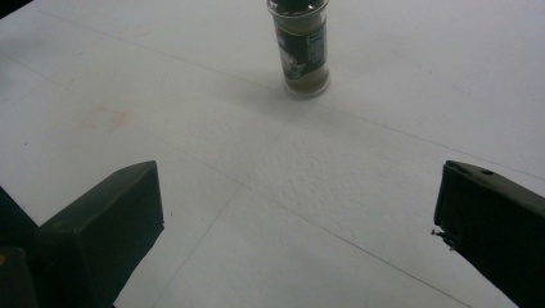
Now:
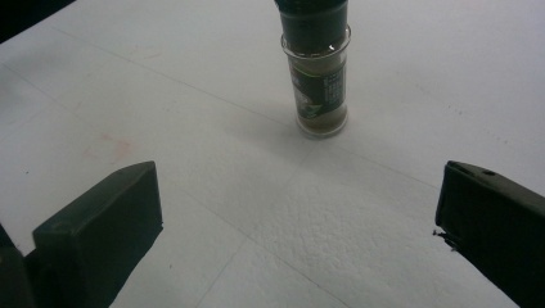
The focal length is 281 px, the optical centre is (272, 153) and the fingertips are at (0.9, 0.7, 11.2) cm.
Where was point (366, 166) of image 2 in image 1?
[348, 120]
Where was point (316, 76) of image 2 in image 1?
[299, 35]
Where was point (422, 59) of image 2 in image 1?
[396, 27]
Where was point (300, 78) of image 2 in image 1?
[285, 38]
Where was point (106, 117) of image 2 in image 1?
[100, 91]
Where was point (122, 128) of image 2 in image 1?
[118, 100]
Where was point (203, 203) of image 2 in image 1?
[199, 159]
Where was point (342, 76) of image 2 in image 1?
[323, 36]
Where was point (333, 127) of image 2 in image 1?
[317, 88]
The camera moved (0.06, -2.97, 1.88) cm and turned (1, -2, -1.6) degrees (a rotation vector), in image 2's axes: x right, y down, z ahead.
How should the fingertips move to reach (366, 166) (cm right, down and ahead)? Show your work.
Same point in image 1: (348, 120)
Lens distortion: small
Without the rotation = (348, 120) rotated by (-1, 2, 1.6) degrees = (359, 127)
Parallax in y = 127 - 166 = -39 px
Pixels from centre = 127 - 153 = -26 px
Depth = (focal length * move down - pixels from centre * move ahead) / parallax = (281 * (-2.97) - (-26) * 1.88) / (-39) = (-834.57 - (-48.88)) / (-39) = -785.69 / (-39) = 20.1 cm
Right of the camera = (x - centre x) * depth / focal length = (366 - 272) * 20.1 / 281 = 6.7 cm
Down from the camera = (y - centre y) * depth / focal length = (166 - 153) * 20.1 / 281 = 0.9 cm
Offset = (right, down, depth) - fingertips = (6.7, 0.9, 20.1) - (0.9, 0.7, 11.2) = (5.8, 0.2, 8.9) cm
Between the fingers? no
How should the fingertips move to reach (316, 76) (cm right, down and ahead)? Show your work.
Same point in image 1: (299, 35)
Lens distortion: small
Without the rotation = (299, 35) rotated by (-1, 2, 1.6) degrees = (312, 41)
Parallax in y = 41 - 76 = -35 px
Pixels from centre = 41 - 153 = -112 px
Depth = (focal length * move down - pixels from centre * move ahead) / parallax = (281 * (-2.97) - (-112) * 1.88) / (-35) = (-834.57 - (-210.56)) / (-35) = -624.01 / (-35) = 17.8 cm
Right of the camera = (x - centre x) * depth / focal length = (316 - 272) * 17.8 / 281 = 2.8 cm
Down from the camera = (y - centre y) * depth / focal length = (76 - 153) * 17.8 / 281 = -4.9 cm
Offset = (right, down, depth) - fingertips = (2.8, -4.9, 17.8) - (0.9, 0.7, 11.2) = (1.9, -5.6, 6.6) cm
Between the fingers? no
